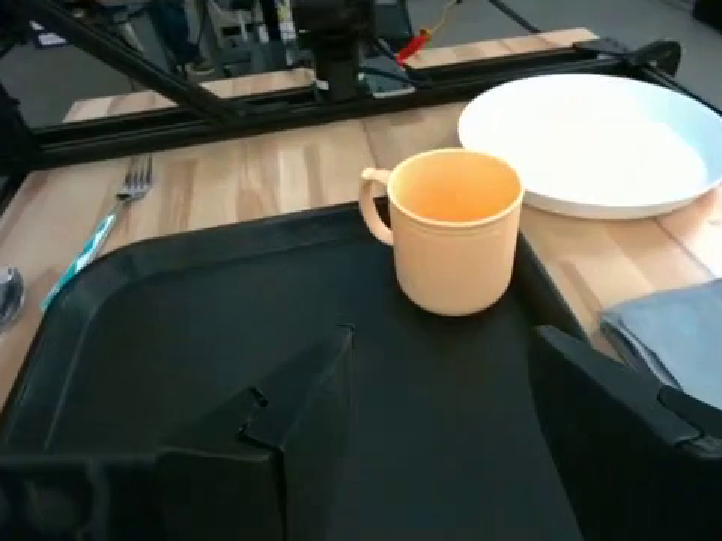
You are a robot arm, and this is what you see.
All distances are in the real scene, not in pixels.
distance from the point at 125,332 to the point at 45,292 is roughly 100 millimetres
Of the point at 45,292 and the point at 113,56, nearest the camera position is the point at 45,292.
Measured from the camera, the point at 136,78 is 528 millimetres away.
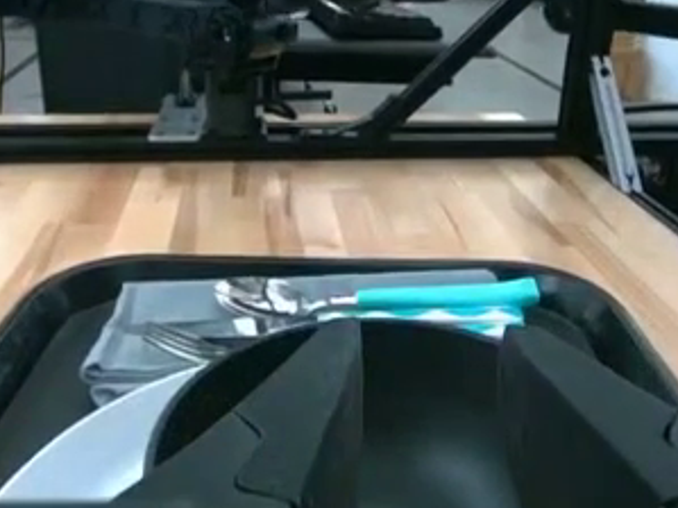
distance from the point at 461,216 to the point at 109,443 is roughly 371 millimetres
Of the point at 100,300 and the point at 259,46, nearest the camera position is the point at 100,300.
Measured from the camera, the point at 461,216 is 594 millimetres away.
